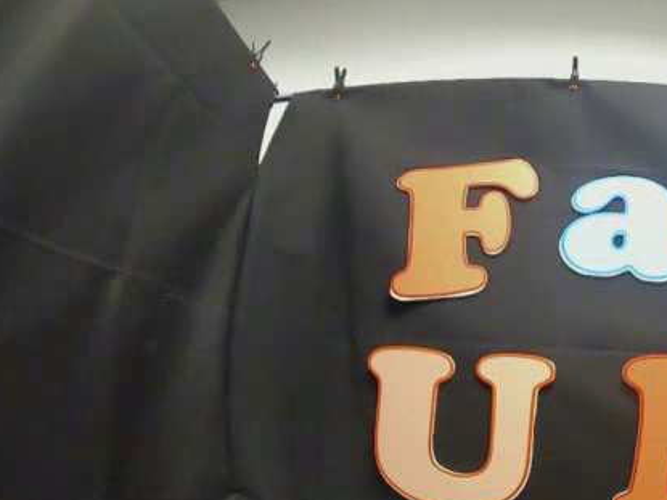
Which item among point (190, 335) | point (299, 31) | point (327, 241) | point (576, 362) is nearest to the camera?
point (576, 362)

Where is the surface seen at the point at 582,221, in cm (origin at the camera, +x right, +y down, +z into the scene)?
(43.3, -6.8, 83.1)

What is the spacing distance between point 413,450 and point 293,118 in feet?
3.062

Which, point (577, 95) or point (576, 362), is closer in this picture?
point (576, 362)

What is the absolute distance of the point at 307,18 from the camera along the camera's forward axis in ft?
9.090

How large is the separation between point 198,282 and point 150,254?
0.463 feet

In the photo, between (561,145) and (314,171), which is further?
(314,171)

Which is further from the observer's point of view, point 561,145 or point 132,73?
point 561,145

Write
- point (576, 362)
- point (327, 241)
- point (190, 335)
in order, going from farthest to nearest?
point (327, 241) → point (190, 335) → point (576, 362)

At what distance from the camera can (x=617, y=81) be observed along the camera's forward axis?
96.9 cm

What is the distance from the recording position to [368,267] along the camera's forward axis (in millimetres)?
985

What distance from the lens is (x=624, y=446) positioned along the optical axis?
622mm

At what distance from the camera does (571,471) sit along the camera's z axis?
0.643 metres

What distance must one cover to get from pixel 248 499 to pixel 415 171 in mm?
801

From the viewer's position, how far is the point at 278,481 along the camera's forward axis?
0.868m

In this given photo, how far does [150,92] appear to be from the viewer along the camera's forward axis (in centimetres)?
83.7

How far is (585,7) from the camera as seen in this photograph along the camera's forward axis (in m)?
2.040

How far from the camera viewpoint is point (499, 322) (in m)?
0.814

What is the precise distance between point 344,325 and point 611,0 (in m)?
2.269

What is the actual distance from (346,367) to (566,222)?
0.497 m

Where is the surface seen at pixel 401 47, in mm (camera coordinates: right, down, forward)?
(239, -1108, 2313)

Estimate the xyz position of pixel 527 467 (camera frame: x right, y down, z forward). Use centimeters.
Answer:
(28.1, 37.8, 67.8)

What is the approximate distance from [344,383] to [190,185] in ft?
1.663
